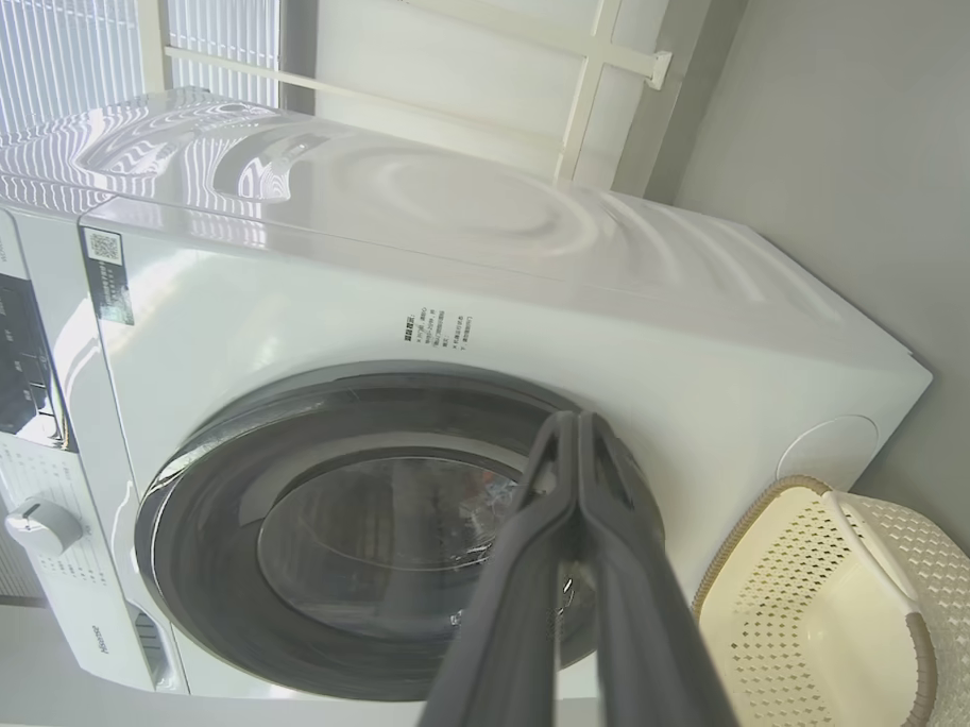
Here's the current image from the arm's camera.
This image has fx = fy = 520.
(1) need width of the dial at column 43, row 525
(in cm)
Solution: About 5.3 centimeters
